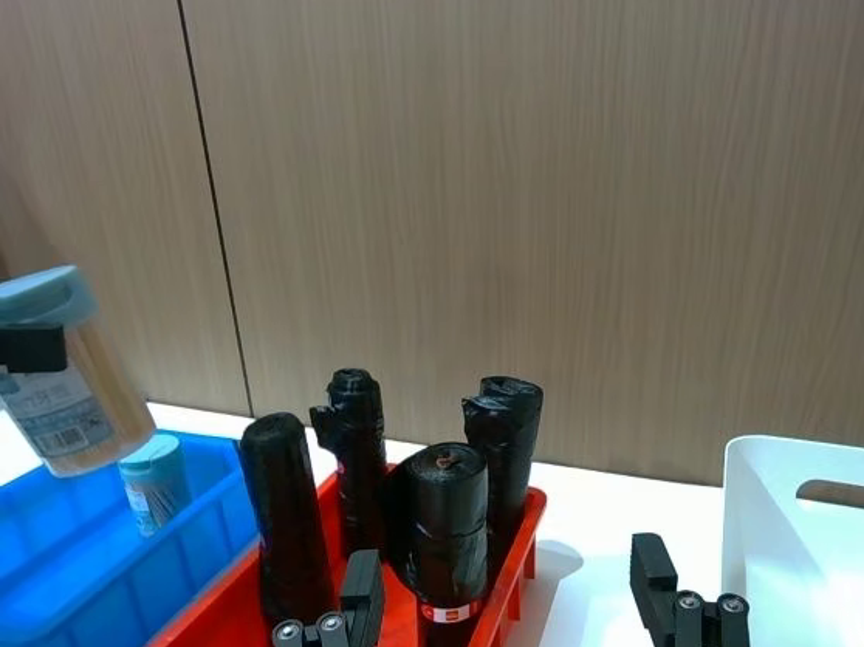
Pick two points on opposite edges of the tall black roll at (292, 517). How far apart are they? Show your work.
Actual size: about 3.7 cm
Edge pixels: (257, 523), (318, 514)
Size in pixels = sqrt((318 - 257)^2 + (523 - 514)^2) = 62 px
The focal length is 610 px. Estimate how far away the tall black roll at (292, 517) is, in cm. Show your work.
Depth = focal length * actual size / size in pixels = 610 * 3.7 / 62 = 36.4 cm
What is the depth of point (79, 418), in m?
0.25
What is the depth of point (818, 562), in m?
0.47
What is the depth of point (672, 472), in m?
0.62
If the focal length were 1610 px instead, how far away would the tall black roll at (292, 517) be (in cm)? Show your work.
Depth = focal length * actual size / size in pixels = 1610 * 3.7 / 62 = 96.1 cm
